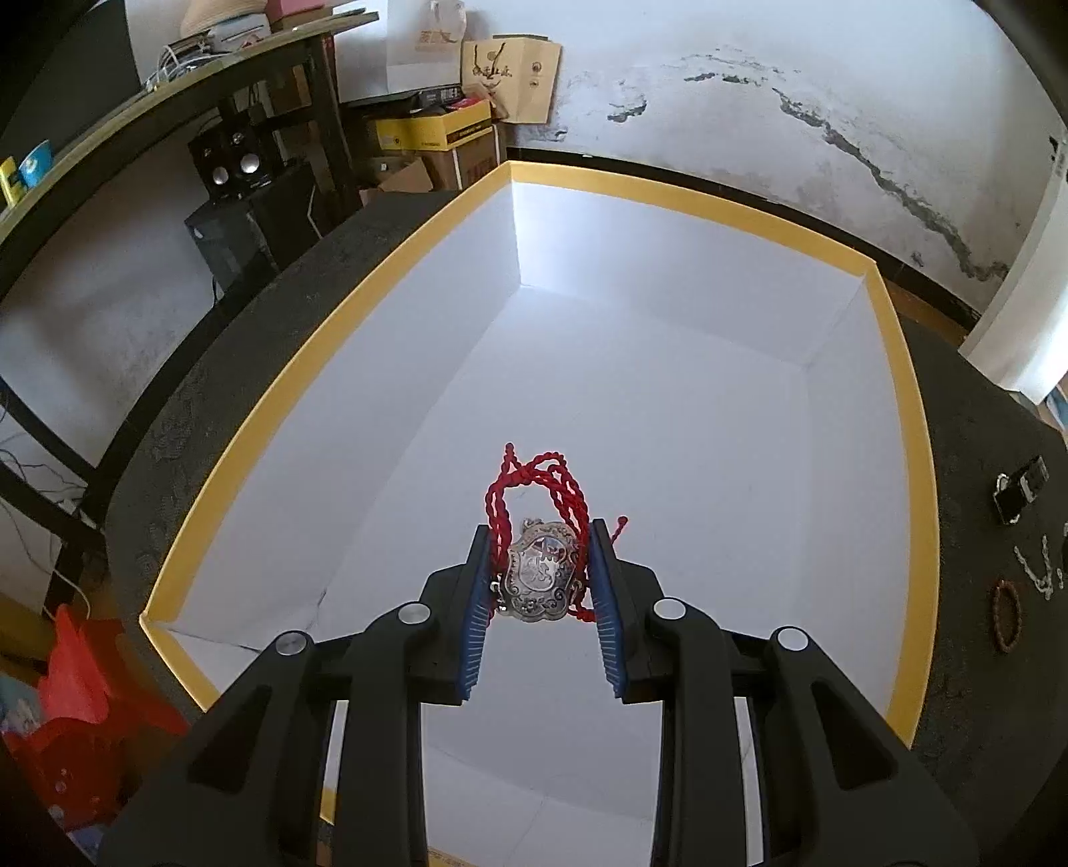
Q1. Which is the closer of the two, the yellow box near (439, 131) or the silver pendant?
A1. Looks like the silver pendant.

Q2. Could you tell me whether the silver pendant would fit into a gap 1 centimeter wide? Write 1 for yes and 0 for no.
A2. 0

